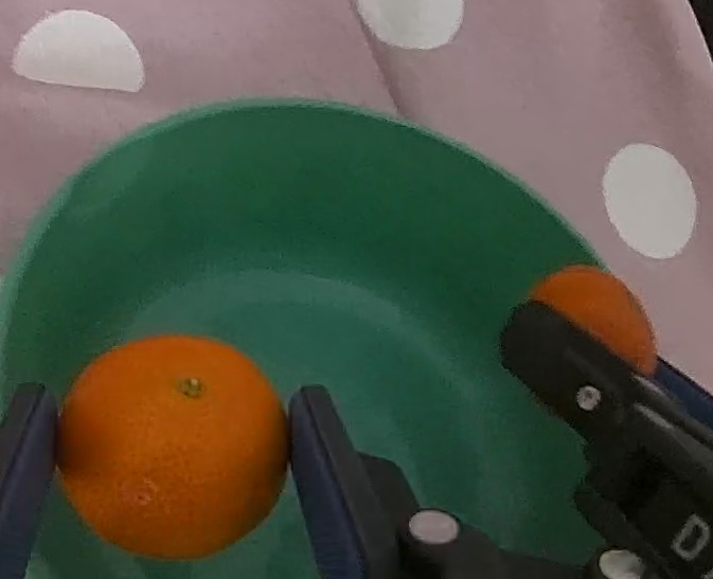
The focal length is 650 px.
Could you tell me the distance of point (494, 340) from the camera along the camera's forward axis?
0.256m

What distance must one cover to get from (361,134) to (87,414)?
0.151 metres

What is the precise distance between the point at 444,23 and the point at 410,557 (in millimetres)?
335

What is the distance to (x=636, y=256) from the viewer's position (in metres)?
0.366

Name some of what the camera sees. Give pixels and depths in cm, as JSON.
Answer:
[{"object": "green bowl", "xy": [284, 204], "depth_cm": 23.7}]

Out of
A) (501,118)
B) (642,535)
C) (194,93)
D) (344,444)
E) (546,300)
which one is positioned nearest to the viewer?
(642,535)

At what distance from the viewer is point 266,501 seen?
0.113 meters

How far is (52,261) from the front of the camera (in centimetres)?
15.2

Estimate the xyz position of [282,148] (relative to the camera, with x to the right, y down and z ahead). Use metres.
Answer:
(-0.025, -0.048, 0.218)

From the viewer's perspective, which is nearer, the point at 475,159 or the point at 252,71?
the point at 475,159

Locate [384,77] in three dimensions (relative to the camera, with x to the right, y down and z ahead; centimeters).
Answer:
(1.9, -11.8, 35.5)

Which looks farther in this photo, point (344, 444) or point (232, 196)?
point (232, 196)

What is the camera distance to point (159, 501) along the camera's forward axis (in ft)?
0.329

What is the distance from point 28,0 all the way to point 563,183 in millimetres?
312

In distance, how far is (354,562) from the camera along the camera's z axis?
0.080m

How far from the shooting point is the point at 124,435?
0.334 feet

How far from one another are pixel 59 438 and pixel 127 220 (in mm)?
97

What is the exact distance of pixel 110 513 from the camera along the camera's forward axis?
0.331ft
